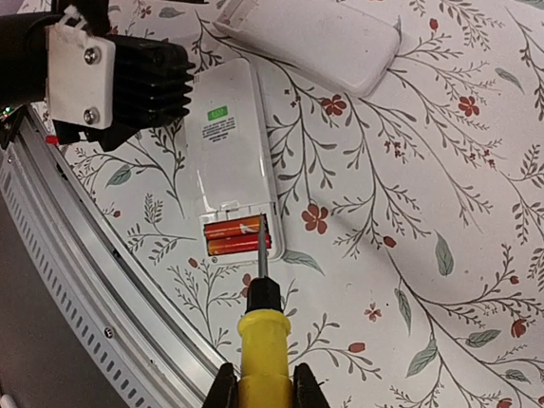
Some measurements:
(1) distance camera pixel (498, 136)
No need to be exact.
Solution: Roughly 16 centimetres.
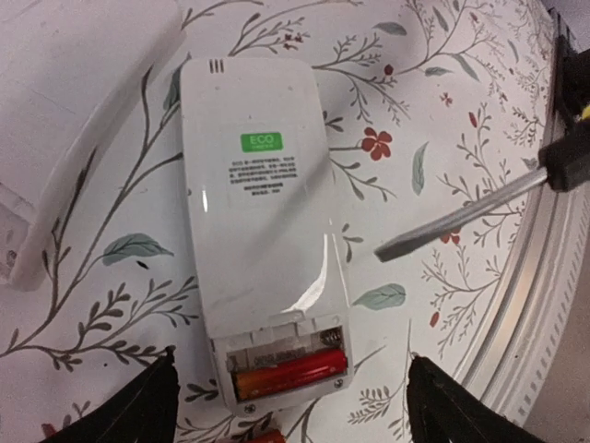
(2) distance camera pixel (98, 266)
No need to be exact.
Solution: Roughly 10 centimetres.
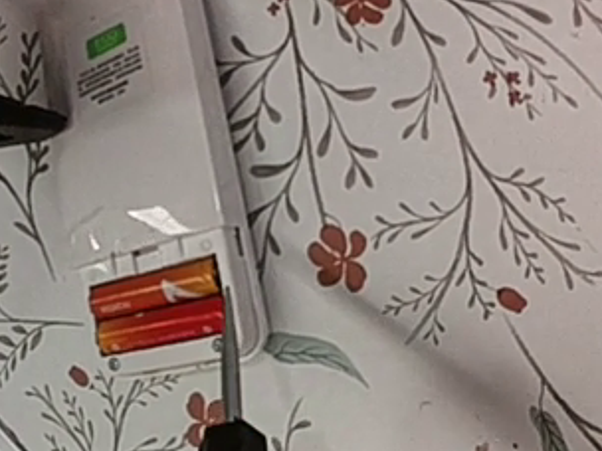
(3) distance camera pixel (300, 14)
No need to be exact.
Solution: Roughly 19 centimetres.
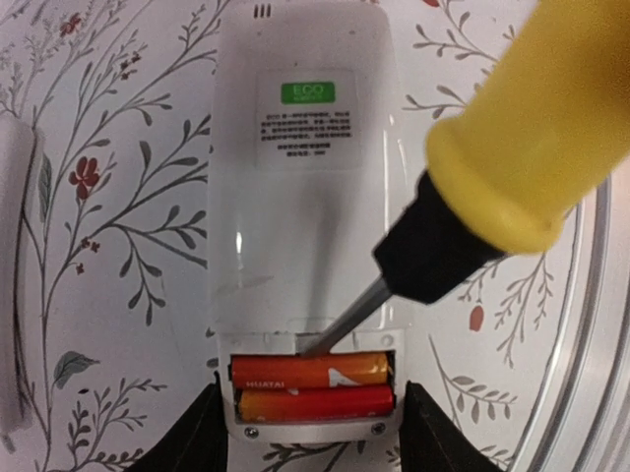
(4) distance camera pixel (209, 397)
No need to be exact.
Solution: Roughly 8 centimetres.
